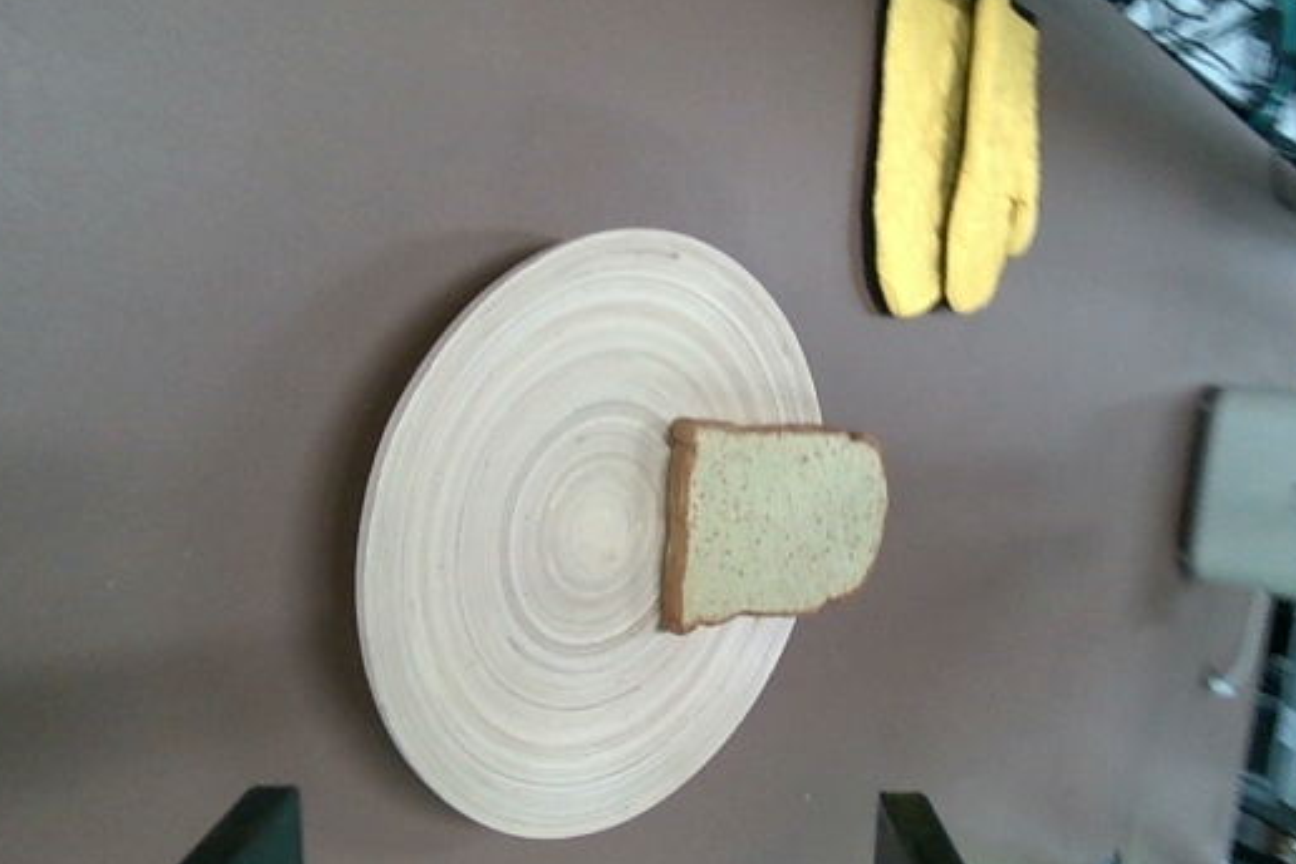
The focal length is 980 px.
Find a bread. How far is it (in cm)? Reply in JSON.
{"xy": [777, 508], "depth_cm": 54.3}
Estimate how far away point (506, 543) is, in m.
0.458
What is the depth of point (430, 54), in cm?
40.9
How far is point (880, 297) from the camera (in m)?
0.666
